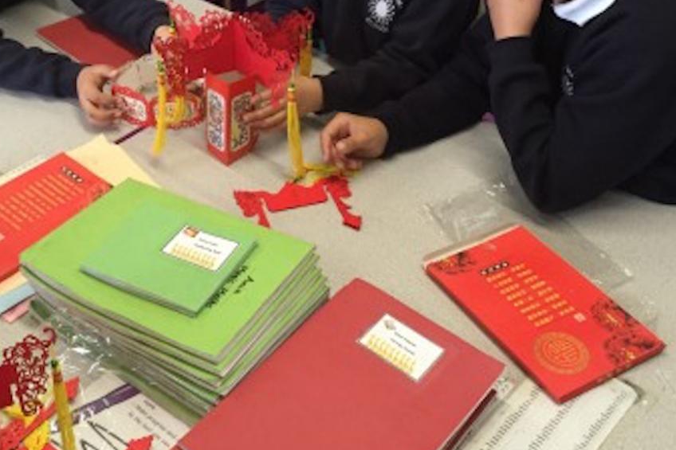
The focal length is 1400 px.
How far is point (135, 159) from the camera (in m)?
1.558
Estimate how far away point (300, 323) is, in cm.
126.1
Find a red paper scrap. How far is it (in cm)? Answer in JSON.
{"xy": [298, 199], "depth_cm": 147.8}
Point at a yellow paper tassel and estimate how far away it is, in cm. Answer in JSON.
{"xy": [63, 413], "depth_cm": 115.7}
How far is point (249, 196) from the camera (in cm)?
148.1
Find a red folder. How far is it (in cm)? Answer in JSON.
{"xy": [544, 312], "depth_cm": 131.0}
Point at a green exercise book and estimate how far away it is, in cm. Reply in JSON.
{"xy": [149, 313], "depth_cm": 122.6}
